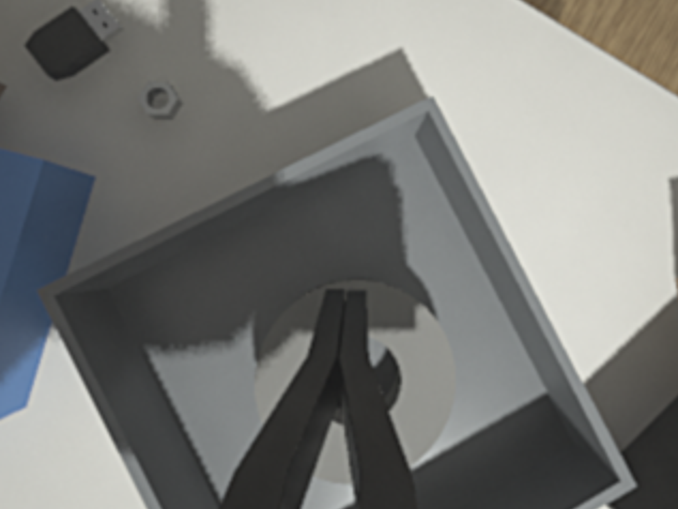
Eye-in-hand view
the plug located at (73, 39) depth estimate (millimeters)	195
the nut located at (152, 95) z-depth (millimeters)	200
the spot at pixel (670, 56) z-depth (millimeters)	919
